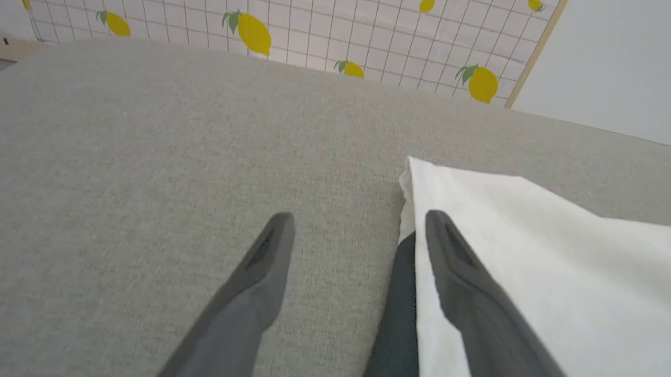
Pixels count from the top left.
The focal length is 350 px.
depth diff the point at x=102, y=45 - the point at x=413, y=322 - 9 inches.
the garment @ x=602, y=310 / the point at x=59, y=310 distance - 11 inches.
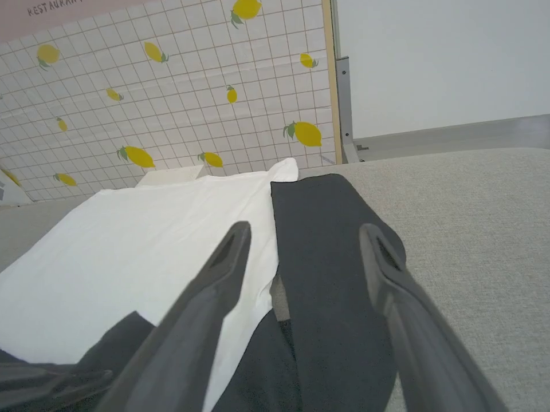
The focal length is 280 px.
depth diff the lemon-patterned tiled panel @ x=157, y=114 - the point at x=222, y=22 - 7 inches.
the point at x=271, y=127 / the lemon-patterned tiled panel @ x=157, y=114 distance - 14 inches.
